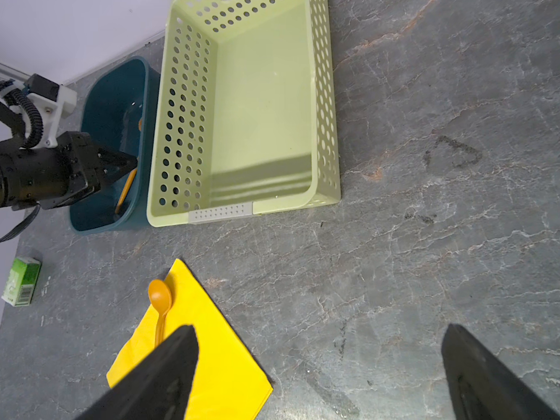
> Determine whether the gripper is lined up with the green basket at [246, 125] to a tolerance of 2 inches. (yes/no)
no
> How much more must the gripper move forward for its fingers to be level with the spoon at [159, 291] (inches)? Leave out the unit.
8.4
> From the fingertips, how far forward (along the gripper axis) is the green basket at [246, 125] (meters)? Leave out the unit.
0.313
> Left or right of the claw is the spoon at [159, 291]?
left
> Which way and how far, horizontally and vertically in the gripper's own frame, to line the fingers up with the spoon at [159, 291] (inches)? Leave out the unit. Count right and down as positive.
(-8.2, 8.1)
